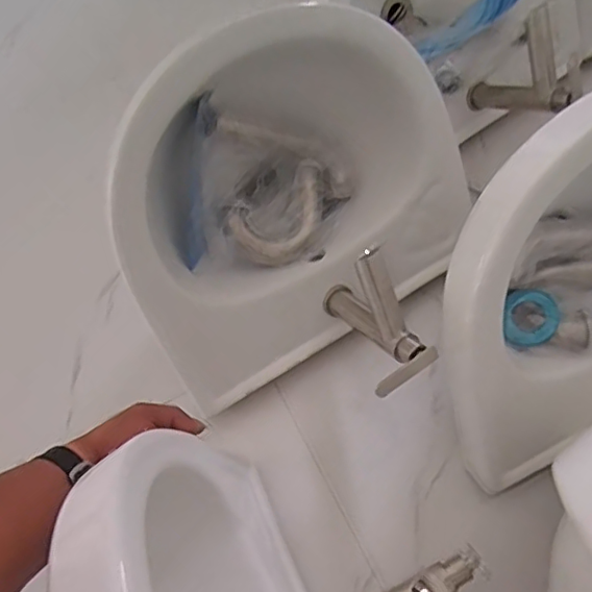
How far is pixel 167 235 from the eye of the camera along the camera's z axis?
0.650 meters

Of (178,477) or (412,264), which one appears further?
(412,264)

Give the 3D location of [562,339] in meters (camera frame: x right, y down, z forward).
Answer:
(0.281, 0.046, 0.629)

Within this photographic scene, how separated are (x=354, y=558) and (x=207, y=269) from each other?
13.89 inches

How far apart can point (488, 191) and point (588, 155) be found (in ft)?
0.263

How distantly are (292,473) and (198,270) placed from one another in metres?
0.254

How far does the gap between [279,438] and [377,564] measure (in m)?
0.171

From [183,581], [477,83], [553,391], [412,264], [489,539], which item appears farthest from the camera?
[477,83]

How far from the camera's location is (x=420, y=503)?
0.656 m

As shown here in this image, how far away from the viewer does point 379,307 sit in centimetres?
57.9

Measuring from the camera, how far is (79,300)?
3.180 ft

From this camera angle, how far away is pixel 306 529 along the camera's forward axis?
0.641 meters

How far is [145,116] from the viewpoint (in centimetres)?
55.4

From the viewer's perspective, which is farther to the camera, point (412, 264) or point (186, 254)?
point (412, 264)

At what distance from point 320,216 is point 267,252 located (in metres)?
0.080

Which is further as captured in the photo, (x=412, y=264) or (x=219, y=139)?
(x=412, y=264)

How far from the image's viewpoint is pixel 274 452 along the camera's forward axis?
0.680 metres

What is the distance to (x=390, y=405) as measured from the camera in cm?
70.3

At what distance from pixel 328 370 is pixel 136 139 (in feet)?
1.116

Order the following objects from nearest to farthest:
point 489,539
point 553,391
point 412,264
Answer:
1. point 553,391
2. point 489,539
3. point 412,264

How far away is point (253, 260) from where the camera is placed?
0.690m

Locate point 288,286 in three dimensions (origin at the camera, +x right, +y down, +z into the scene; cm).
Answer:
(-0.9, -1.2, 71.4)

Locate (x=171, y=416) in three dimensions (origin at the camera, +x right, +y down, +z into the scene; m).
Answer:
(-0.111, 0.107, 0.533)
